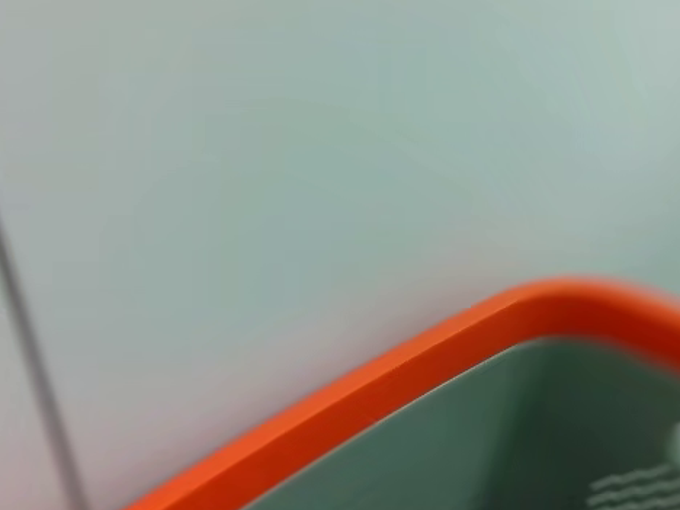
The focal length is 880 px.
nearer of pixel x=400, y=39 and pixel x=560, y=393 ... Pixel x=400, y=39
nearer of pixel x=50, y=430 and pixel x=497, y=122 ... Pixel x=50, y=430
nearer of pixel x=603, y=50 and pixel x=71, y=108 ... Pixel x=71, y=108
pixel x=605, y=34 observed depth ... 13.3in
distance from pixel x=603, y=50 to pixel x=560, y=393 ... 5.6in
